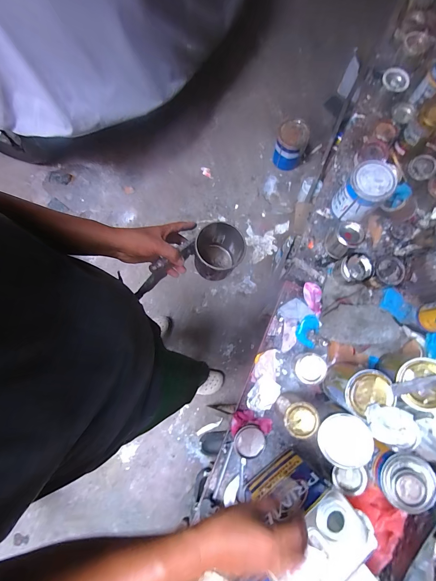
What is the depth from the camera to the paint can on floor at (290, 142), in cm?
150.8
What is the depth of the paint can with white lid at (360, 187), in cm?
70.0
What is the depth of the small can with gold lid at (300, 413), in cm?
64.7
